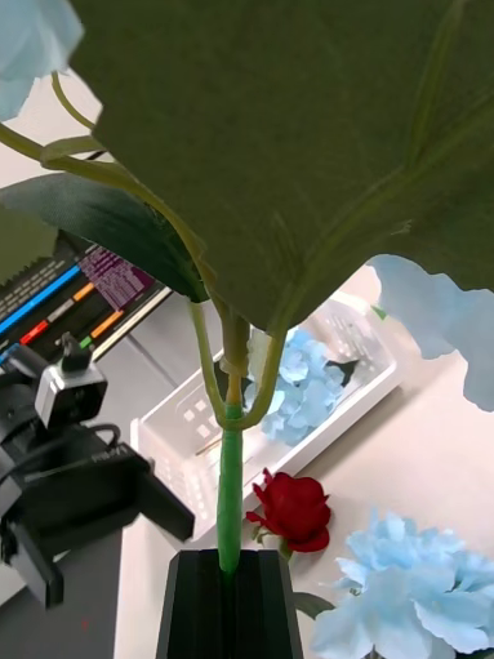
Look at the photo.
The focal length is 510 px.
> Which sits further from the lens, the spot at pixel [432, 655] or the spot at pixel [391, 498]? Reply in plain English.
Looks like the spot at pixel [391, 498].
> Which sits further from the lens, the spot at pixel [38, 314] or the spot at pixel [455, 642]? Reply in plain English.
Looks like the spot at pixel [38, 314].
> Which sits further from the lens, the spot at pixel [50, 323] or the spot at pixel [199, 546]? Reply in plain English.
Looks like the spot at pixel [50, 323].
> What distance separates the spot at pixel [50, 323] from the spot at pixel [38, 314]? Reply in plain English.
Best guess: 5.6 centimetres.
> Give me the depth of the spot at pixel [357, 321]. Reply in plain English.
Estimated at 65.2 centimetres.
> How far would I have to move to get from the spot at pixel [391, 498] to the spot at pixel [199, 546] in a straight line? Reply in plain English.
Looks like 23.2 centimetres.
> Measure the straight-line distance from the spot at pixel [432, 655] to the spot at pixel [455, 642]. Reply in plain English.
Best guess: 2.2 centimetres.
